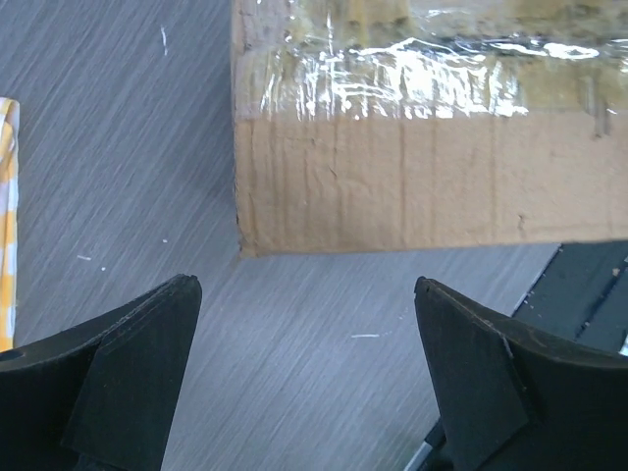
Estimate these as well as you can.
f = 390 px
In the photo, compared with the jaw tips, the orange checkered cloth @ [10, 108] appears higher.
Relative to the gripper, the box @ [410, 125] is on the right.
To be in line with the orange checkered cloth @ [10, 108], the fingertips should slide 230 mm left.
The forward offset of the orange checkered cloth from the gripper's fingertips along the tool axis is 184 mm.
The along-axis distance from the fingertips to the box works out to 46 mm.
